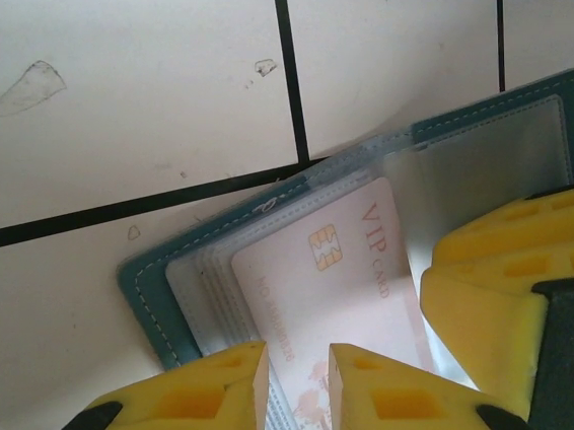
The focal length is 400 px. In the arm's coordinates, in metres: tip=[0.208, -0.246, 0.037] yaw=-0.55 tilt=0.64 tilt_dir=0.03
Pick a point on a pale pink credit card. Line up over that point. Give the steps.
Pale pink credit card: at (325, 294)
Where the gripper would land: (264, 334)
Error right in the picture ≈ 0.019 m
Error up in the picture ≈ 0.008 m
Picture right, in the arm's axes = (cos(yaw), sin(yaw)) = (cos(-0.55), sin(-0.55)) = (0.853, -0.523)
Picture up, in the arm's axes = (-sin(yaw), cos(yaw)) = (0.523, 0.853)
Move = error right × picture right + error up × picture up = 0.019 × (0.853, -0.523) + 0.008 × (0.523, 0.853) = (0.020, -0.003) m
Target = tip + move = (0.208, -0.246) + (0.020, -0.003) = (0.228, -0.249) m
Distance to move = √(0.020² + (-0.003)²) = 0.02022 m
Lined up to begin with (within 0.02 m)? 0.02022 ≥ 0.02, so no
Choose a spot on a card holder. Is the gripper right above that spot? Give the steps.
Card holder: at (154, 304)
Where the gripper would land: (264, 334)
Error right in the picture ≈ -0.027 m
Error up in the picture ≈ 0.011 m
Picture right, in the arm's axes = (cos(yaw), sin(yaw)) = (cos(-0.55), sin(-0.55)) = (0.853, -0.523)
Picture up, in the arm's axes = (-sin(yaw), cos(yaw)) = (0.523, 0.853)
Move = error right × picture right + error up × picture up = -0.027 × (0.853, -0.523) + 0.011 × (0.523, 0.853) = (-0.017, 0.024) m
Target = tip + move = (0.208, -0.246) + (-0.017, 0.024) = (0.191, -0.222) m
Distance to move = √((-0.017)² + 0.024²) = 0.029 m
Lined up (within 0.02 m)? 0.029 ≥ 0.02, so no
